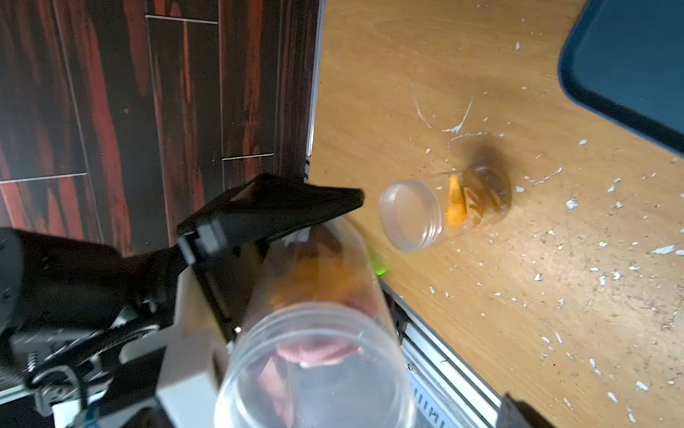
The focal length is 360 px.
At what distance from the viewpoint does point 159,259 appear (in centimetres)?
22.9

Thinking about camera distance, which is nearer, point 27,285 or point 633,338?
point 27,285

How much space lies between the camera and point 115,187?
61.5cm

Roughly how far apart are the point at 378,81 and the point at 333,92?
11.5 cm

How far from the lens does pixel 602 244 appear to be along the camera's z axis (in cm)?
32.9

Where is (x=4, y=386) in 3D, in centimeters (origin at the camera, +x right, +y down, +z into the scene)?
(-65.3, 30.9, 66.2)

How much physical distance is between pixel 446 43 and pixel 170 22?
1.394ft

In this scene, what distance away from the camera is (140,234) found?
67.7 centimetres

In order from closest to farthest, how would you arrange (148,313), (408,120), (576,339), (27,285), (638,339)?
(27,285)
(148,313)
(638,339)
(576,339)
(408,120)

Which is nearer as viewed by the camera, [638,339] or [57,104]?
[638,339]

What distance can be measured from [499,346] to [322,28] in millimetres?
522

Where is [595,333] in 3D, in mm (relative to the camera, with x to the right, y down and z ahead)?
(232, 103, 344)

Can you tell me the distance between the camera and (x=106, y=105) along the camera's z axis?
0.557 metres

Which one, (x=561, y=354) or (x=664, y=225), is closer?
(x=664, y=225)

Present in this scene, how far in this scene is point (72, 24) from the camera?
0.493 m

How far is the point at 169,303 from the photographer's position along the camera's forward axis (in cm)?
22.2

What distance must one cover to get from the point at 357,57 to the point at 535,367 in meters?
0.447

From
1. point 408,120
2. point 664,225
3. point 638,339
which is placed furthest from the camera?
point 408,120

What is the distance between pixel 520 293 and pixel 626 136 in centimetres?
17.2

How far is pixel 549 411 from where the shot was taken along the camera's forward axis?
0.391 metres

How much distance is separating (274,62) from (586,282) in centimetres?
58.9

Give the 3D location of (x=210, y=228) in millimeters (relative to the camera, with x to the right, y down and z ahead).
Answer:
(-71, 7, 190)

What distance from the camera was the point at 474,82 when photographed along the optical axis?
405 mm
